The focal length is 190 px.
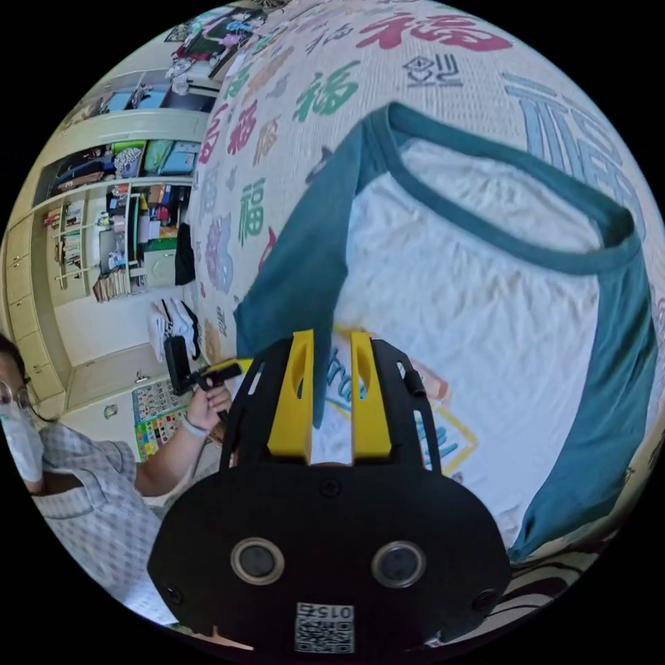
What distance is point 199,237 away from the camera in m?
0.521

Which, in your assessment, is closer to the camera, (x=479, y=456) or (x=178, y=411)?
(x=479, y=456)

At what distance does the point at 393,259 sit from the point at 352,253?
4.3 cm

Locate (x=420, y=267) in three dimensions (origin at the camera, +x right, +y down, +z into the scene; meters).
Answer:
(0.072, -0.059, 0.149)

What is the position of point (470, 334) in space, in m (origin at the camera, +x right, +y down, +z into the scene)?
(0.110, -0.003, 0.136)

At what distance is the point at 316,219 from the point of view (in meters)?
0.193

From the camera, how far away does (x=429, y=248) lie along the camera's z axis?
0.457 feet

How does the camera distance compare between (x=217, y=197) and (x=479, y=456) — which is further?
(x=217, y=197)

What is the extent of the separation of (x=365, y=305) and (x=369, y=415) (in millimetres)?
138

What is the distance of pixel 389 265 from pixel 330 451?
0.295 metres

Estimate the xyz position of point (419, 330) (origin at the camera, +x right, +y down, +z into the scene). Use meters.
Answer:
(0.075, -0.007, 0.164)

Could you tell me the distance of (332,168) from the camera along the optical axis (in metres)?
0.161

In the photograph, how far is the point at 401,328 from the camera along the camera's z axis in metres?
0.175

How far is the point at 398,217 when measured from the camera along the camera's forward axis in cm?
14.6

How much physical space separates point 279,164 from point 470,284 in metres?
0.306

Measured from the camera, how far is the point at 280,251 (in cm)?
24.2

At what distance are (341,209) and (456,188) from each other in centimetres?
11.2

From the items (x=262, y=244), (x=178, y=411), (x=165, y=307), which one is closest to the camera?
(x=262, y=244)

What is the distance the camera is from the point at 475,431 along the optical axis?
0.483 feet

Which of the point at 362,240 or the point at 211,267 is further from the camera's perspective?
the point at 211,267

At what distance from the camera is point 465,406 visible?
151 millimetres

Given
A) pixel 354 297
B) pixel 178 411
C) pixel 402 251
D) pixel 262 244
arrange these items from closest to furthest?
pixel 402 251
pixel 354 297
pixel 262 244
pixel 178 411

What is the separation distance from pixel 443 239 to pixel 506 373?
0.121 metres
